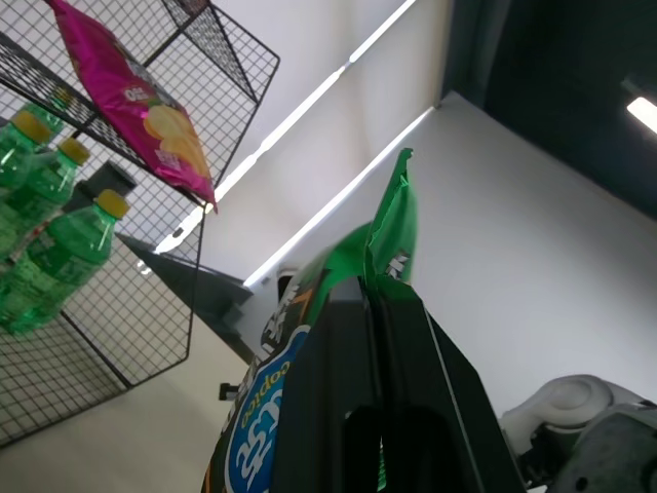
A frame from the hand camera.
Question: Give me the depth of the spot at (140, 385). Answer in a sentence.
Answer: It's 46.4cm away.

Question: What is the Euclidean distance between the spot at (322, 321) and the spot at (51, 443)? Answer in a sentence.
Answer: It's about 34.4cm.

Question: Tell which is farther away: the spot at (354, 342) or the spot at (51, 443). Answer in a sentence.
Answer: The spot at (51, 443) is the more distant one.

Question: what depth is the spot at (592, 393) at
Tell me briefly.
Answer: Maybe 33.8cm.

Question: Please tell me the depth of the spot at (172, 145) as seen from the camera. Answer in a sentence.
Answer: It's about 35.7cm away.

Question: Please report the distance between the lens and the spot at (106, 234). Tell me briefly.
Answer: Approximately 38.7cm.

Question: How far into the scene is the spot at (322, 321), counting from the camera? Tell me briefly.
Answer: Close to 7.5cm.

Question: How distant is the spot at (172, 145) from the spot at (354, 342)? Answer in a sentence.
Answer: I'd say 33.8cm.

